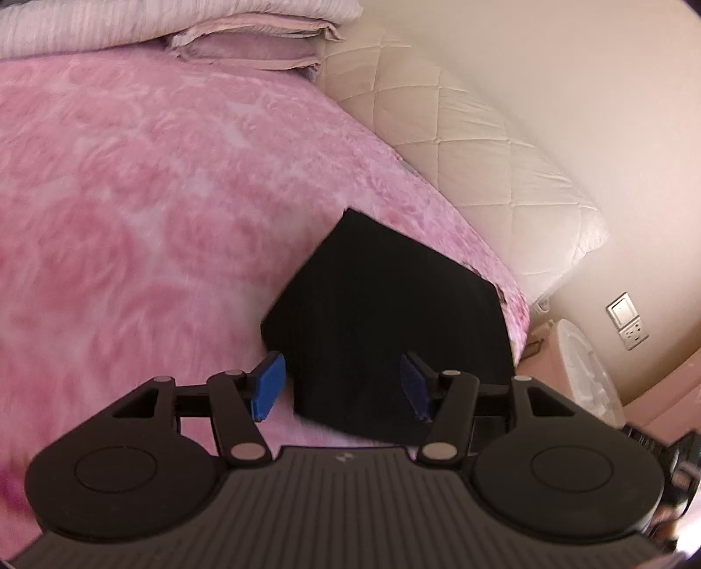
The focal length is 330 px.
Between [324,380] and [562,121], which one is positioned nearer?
[324,380]

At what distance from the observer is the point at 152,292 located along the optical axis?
0.690ft

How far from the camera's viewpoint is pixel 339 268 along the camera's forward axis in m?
0.267

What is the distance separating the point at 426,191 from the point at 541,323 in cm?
43.5

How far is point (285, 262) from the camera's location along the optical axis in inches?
12.13

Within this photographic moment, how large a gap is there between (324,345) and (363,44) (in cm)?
77.1

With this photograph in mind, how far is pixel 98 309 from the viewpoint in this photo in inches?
6.93

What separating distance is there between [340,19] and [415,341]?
32.71 inches

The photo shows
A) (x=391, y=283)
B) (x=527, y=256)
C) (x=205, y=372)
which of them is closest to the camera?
(x=205, y=372)

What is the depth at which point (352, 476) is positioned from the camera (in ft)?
0.178

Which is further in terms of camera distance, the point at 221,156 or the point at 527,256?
the point at 527,256

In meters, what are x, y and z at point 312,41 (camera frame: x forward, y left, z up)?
(0.706, 0.085, 0.640)

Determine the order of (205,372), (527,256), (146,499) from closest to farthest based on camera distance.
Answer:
(146,499) → (205,372) → (527,256)

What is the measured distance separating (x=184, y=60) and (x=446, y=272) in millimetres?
613

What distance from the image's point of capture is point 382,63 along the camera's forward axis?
0.653 meters

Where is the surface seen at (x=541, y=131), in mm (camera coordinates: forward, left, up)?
(678, -513, 390)

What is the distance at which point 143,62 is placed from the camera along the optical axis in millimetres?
393

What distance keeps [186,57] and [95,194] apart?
1.519ft

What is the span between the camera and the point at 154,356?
18.5 cm

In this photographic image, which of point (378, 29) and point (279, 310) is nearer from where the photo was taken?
point (279, 310)

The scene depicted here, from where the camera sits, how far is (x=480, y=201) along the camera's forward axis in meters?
0.637

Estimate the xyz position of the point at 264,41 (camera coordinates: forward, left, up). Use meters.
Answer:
(0.582, 0.181, 0.543)

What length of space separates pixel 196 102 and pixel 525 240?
675 millimetres
